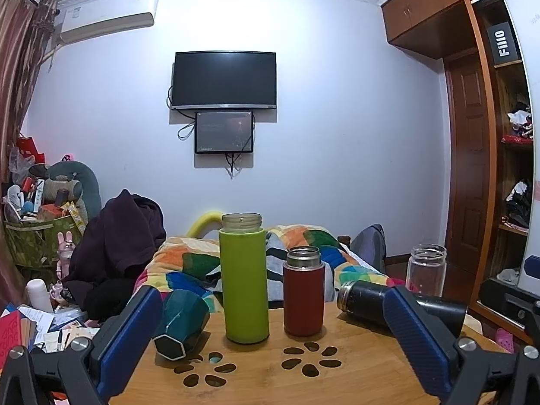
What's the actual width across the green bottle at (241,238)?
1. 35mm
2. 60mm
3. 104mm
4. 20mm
2.
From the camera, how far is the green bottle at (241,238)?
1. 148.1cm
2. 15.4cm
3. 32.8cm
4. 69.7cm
3.
